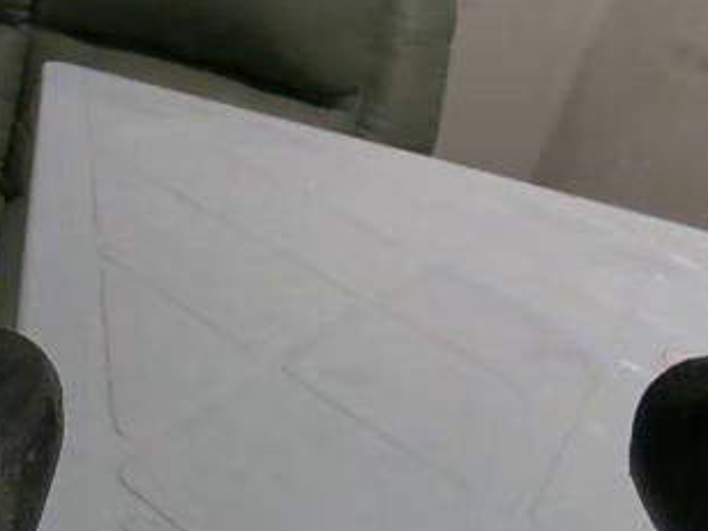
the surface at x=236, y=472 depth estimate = 0.29 meters
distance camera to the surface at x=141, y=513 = 0.26 meters
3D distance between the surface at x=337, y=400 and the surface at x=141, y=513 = 0.12 meters
